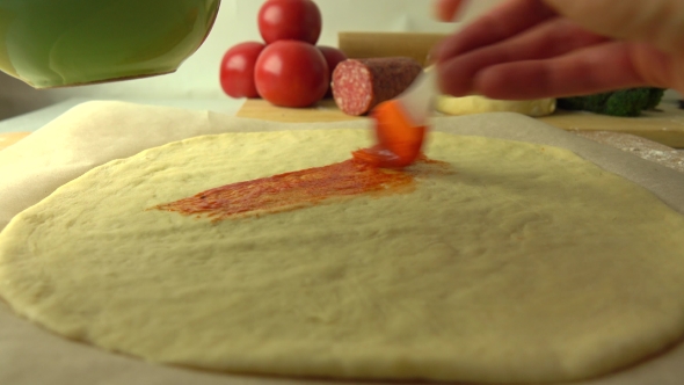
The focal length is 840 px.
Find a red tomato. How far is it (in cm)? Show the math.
Location: (291, 73)
Edge pixels: (255, 68), (329, 79)
Size in the image = √((329 - 255)² + (79 - 68)²) = 75 px
True size ≈ 7.5 cm
Depth = focal length · true size / size in the image = 840 · 7.5 / 75 = 84.0 cm
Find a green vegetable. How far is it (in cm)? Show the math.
Location: (616, 101)
Edge pixels: (558, 106), (662, 96)
Size in the image = √((662 - 558)² + (106 - 96)²) = 104 px
True size ≈ 10.1 cm
Depth = focal length · true size / size in the image = 840 · 10.1 / 104 = 81.6 cm
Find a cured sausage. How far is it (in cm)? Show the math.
Location: (371, 81)
Edge pixels: (333, 94), (421, 66)
Size in the image = √((421 - 333)² + (94 - 66)²) = 92 px
True size ≈ 8.8 cm
Depth = focal length · true size / size in the image = 840 · 8.8 / 92 = 80.3 cm
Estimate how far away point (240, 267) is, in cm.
48.3
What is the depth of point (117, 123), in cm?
67.6
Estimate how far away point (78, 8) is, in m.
0.45
